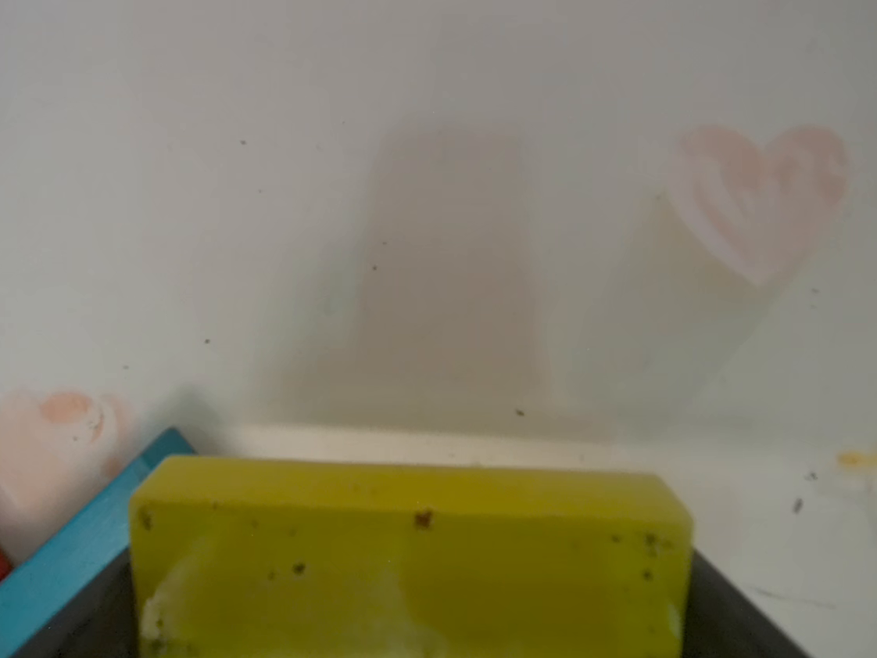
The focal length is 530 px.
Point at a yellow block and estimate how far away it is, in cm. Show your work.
Location: (300, 566)
Endpoints: (131, 559), (687, 580)
Apparent size = sqrt((687 - 131)^2 + (580 - 559)^2) = 556 px
Real size: about 8.0 cm
Distance = focal length * real size / apparent size = 530 * 8.0 / 556 = 7.6 cm
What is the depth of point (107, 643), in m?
0.08
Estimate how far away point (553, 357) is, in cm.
12.2
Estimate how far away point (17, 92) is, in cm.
12.2
